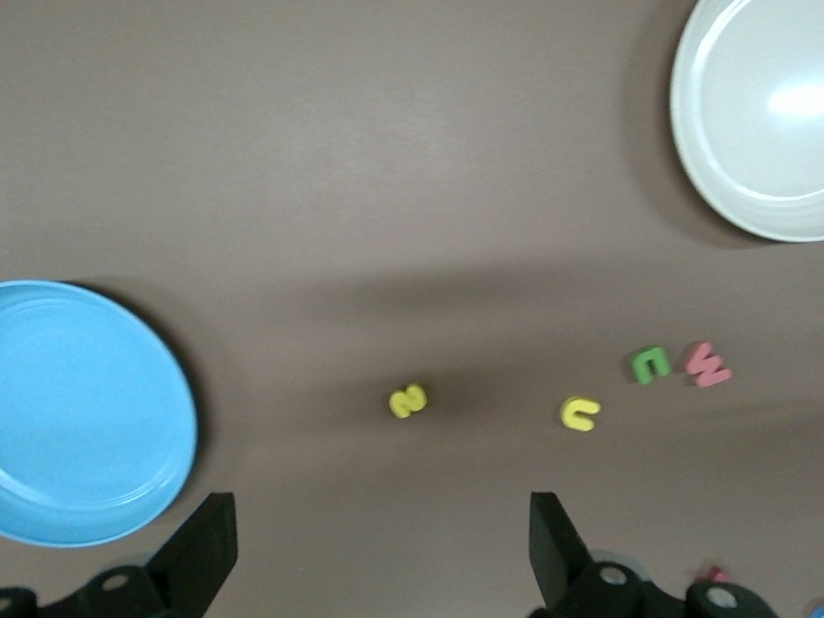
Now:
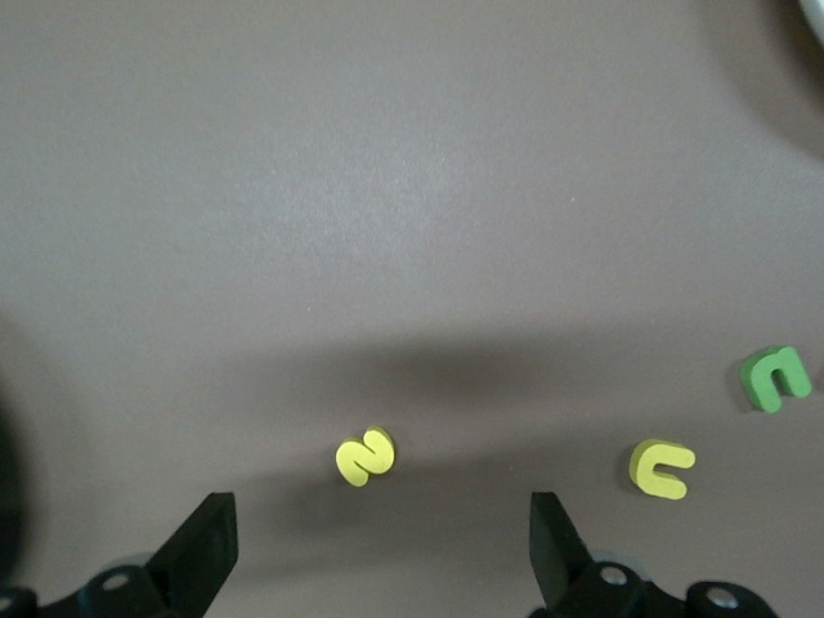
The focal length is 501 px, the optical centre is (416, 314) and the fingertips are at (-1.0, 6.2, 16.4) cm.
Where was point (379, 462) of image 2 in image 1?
[416, 404]
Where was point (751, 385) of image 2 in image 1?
[634, 367]
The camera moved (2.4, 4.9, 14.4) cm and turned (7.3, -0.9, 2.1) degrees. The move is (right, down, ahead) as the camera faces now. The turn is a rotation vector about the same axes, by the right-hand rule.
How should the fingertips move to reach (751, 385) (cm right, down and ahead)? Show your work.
Same point in image 1: (634, 367)
Lens distortion: small
Corrected for the turn = (634, 367) rotated by (-7.3, 0.9, -2.1) degrees = (651, 425)
Disparity in x = 651 - 751 = -100 px
Pixels from centre = 651 - 416 = 235 px
Depth = (focal length * move right - pixels from centre * move ahead) / disparity = (501 * 2.4 - 235 * 14.4) / (-100) = (1202.4 - 3384) / (-100) = -2181.6 / (-100) = 21.8 cm
Right of the camera ~ 14.8 cm
Down from the camera ~ 3.1 cm
Offset = (right, down, depth) - fingertips = (14.8, 3.1, 21.8) - (-1.0, 6.2, 16.4) = (15.8, -3.1, 5.4) cm
Would closing now pinch that exact spot? no
